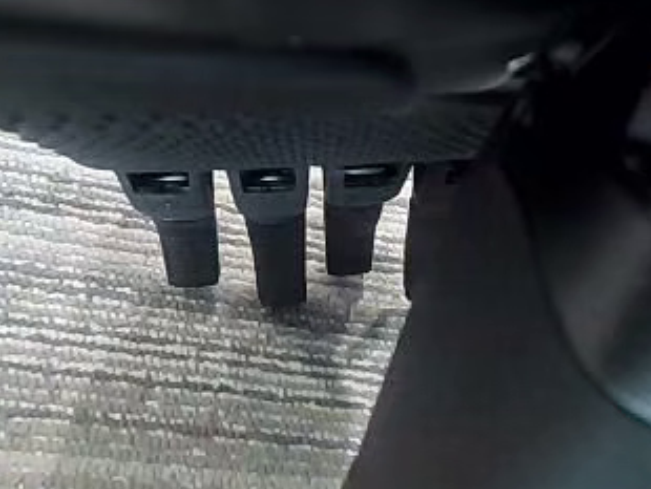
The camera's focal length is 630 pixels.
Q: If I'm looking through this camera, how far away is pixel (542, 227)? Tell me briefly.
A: It's roughly 0.053 metres from the lens.
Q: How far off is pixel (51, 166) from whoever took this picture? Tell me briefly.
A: It's 0.208 metres away.
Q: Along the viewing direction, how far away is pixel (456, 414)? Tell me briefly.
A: Looks like 0.062 metres.
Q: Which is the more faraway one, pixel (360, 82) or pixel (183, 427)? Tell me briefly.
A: It would be pixel (183, 427).
